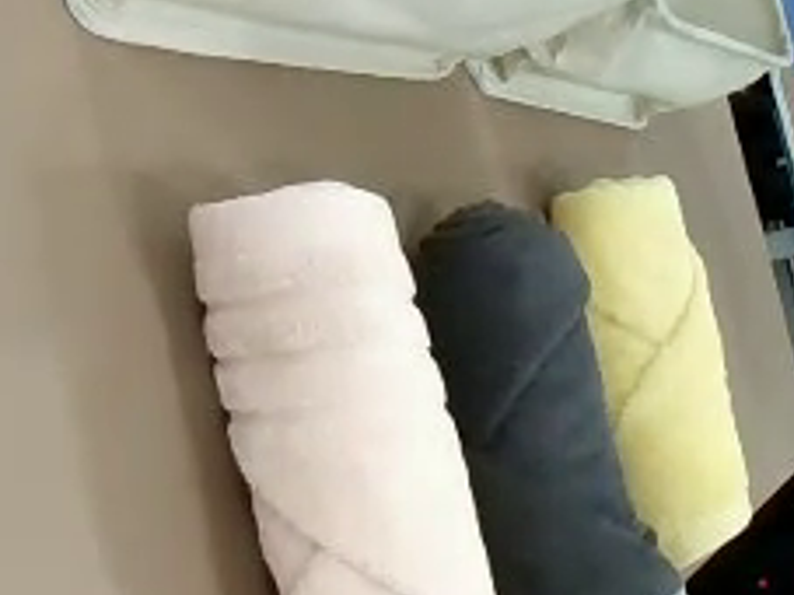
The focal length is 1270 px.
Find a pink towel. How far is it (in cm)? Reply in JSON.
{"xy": [344, 439], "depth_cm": 40.1}
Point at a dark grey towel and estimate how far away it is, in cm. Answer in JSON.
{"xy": [585, 579], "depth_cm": 53.9}
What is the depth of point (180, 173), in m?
0.440
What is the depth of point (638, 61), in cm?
71.5
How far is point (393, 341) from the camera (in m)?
0.421
